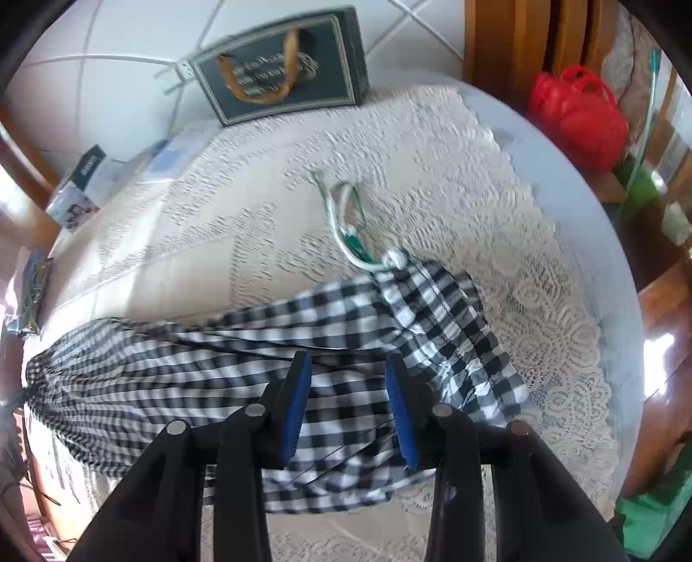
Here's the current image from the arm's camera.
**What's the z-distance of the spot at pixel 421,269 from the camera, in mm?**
193

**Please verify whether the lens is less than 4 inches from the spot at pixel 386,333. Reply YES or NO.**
NO

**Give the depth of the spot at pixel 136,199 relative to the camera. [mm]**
353

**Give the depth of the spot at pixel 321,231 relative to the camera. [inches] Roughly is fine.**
10

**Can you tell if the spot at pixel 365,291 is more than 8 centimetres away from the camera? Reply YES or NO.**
YES

